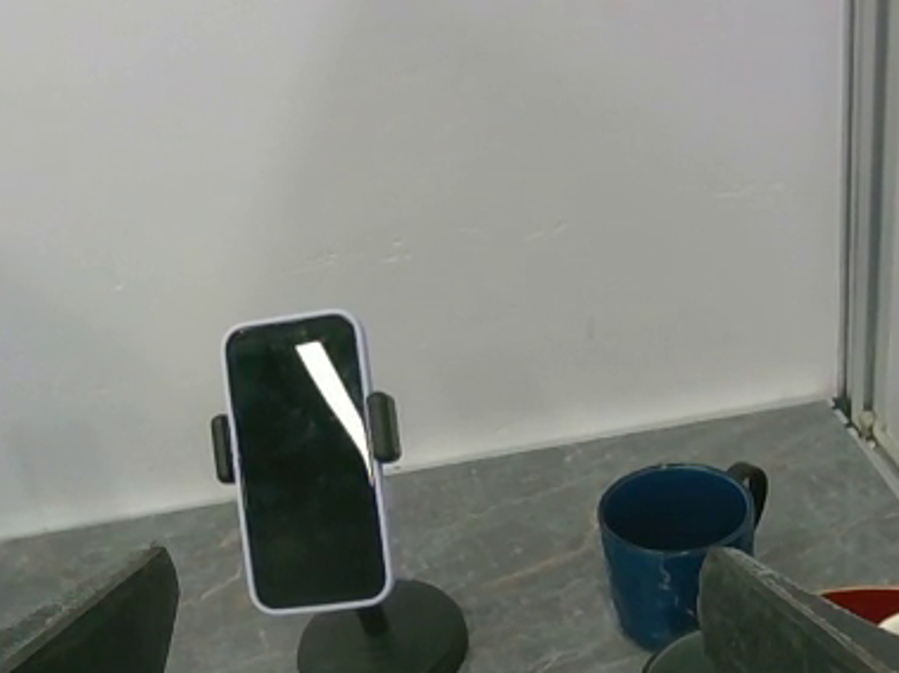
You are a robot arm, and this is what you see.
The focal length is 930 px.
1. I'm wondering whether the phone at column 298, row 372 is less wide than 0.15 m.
Yes.
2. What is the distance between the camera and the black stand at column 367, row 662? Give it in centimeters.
~58.1 cm.
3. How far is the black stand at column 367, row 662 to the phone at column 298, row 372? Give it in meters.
~0.209 m.
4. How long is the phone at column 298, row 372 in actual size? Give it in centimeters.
~14.6 cm.
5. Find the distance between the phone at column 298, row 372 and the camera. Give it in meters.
~0.465 m.
